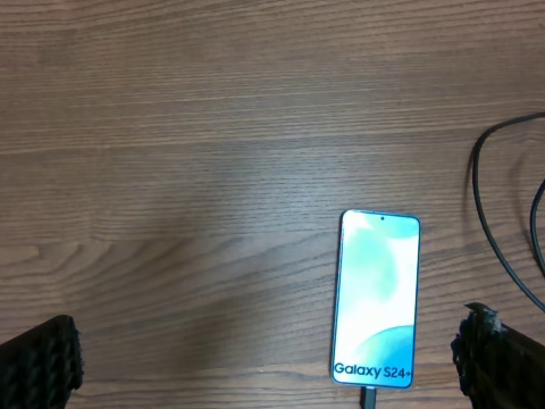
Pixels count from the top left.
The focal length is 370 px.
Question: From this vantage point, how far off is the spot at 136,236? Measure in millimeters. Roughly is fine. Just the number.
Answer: 340

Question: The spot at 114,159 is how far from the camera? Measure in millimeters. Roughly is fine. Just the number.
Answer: 345

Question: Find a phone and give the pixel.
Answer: 377,298

